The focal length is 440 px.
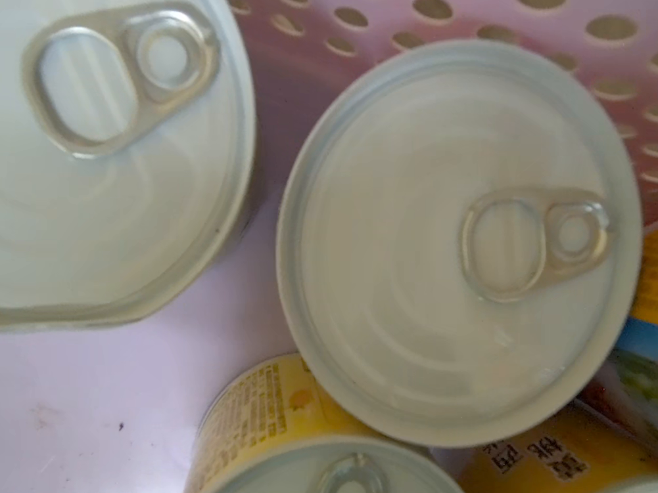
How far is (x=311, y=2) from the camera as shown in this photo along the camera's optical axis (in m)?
0.099

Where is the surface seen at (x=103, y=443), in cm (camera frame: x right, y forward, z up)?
(-7.5, 14.2, -6.2)

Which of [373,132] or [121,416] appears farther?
[121,416]

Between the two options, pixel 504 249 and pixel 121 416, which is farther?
pixel 121 416

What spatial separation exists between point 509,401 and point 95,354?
0.123 metres

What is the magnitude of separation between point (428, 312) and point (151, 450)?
109 mm

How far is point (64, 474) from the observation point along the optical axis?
141mm

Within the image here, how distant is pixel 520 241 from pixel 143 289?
75mm

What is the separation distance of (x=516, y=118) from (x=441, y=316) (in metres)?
0.039

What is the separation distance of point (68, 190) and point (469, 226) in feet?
0.250

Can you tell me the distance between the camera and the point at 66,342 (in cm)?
13.9

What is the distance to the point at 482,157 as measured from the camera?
90 millimetres

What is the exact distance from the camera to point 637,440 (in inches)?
4.34

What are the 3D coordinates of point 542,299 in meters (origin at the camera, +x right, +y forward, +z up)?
(0.045, 0.094, -0.011)

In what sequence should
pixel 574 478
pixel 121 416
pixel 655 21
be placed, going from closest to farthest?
pixel 655 21 < pixel 574 478 < pixel 121 416

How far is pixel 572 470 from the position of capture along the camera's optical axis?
10.9 centimetres

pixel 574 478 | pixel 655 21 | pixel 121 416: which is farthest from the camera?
pixel 121 416

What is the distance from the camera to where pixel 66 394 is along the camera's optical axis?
140mm

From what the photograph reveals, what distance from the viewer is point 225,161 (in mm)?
82

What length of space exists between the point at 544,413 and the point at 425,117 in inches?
2.41

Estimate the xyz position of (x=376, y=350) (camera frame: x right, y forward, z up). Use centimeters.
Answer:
(1.0, 9.1, -2.0)

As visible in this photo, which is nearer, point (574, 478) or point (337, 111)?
point (337, 111)

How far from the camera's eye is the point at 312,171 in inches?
3.36
